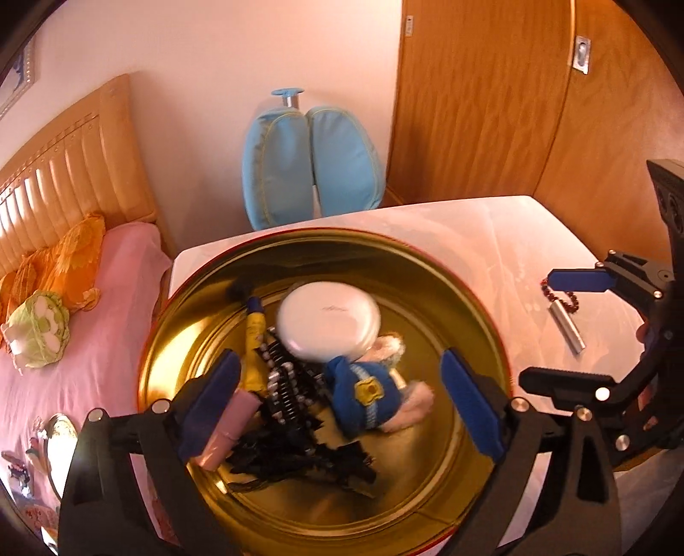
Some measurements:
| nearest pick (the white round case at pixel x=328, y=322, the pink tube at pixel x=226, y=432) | the pink tube |
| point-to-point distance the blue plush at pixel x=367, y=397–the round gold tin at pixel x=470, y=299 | 4.3 inches |
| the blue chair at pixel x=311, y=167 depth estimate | 28.7 inches |
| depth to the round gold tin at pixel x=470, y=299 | 7.5 inches |
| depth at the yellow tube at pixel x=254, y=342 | 8.8 inches |
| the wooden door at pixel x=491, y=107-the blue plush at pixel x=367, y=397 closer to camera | the blue plush |
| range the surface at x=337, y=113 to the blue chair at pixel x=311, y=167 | 7.2 inches |
